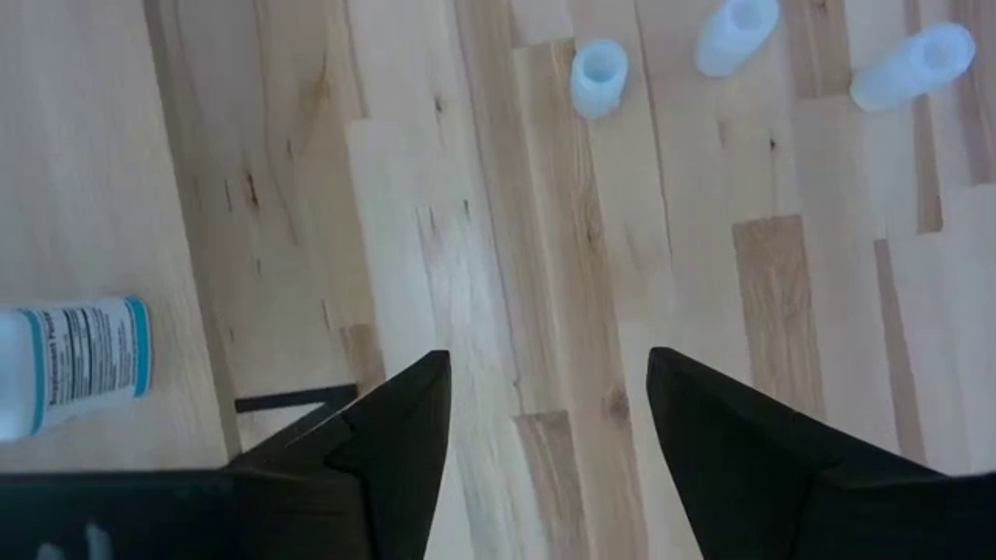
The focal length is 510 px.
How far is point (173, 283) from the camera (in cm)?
23.8
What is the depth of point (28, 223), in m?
0.243
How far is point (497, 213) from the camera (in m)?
0.366
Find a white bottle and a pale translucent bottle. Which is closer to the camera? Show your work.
White bottle: pixel (73, 344), depth ≈ 20.1 cm
Pale translucent bottle: pixel (599, 69), depth ≈ 29.8 cm
Comparison: 20.1 < 29.8
Answer: white bottle
